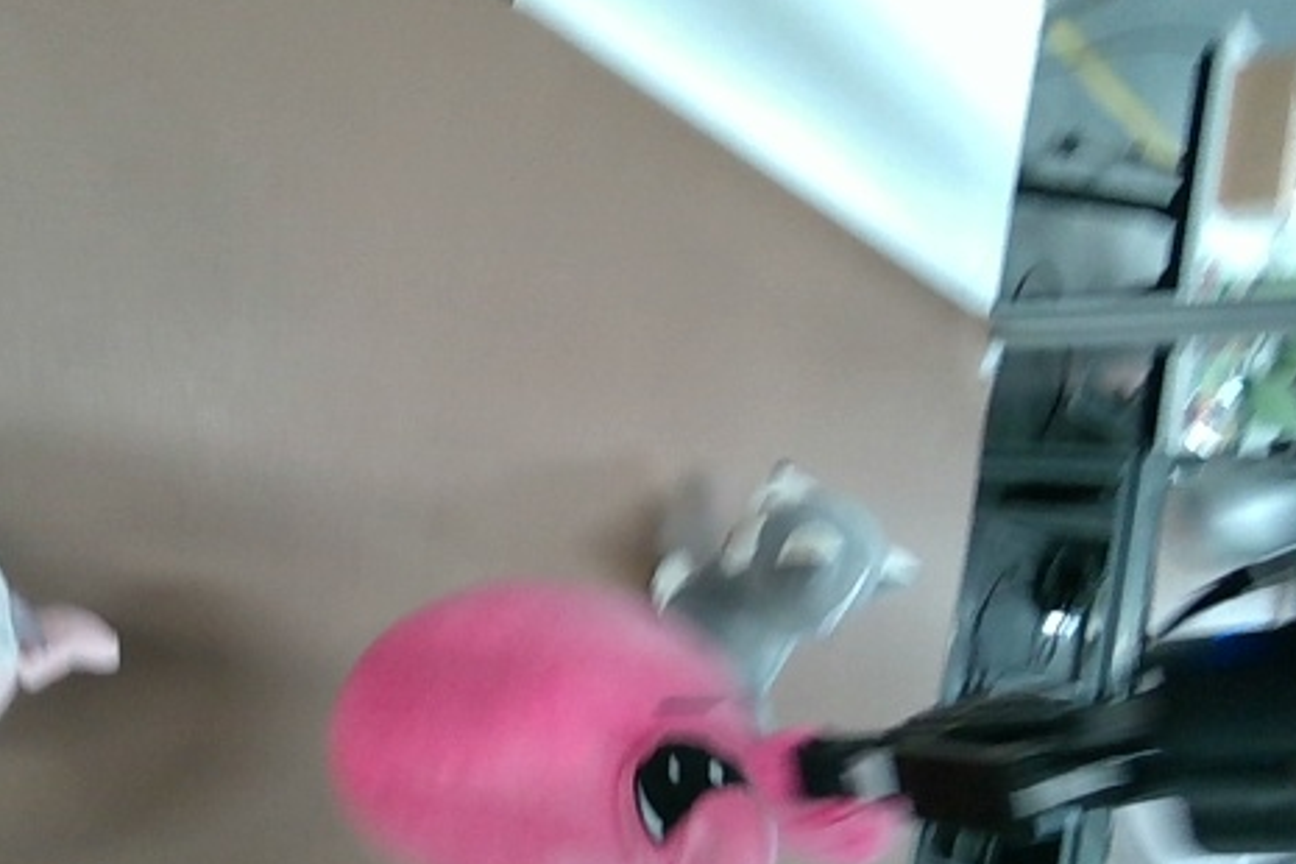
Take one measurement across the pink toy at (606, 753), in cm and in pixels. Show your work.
Real size ≈ 19.0 cm
Endpoints: (333, 753), (792, 753)
Size in the image = 792 - 333 = 459 px
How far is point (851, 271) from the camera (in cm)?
103.7
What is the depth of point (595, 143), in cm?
79.6
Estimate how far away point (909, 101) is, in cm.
105.9
